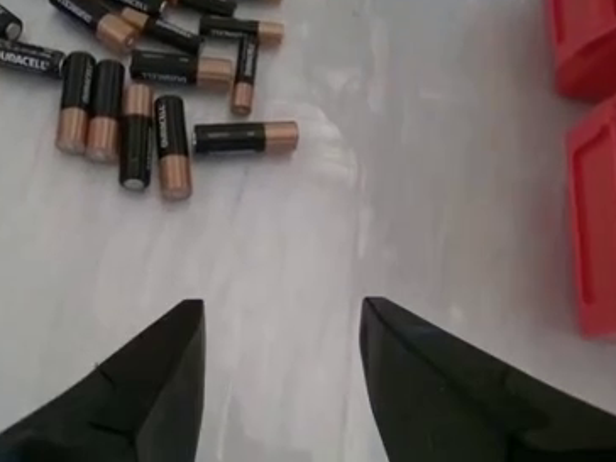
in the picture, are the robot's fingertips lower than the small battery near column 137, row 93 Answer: yes
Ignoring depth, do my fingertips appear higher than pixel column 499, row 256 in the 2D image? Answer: no
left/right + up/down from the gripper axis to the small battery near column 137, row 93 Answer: 53 millimetres left; 28 millimetres up
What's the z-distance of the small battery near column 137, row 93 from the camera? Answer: ~252 millimetres
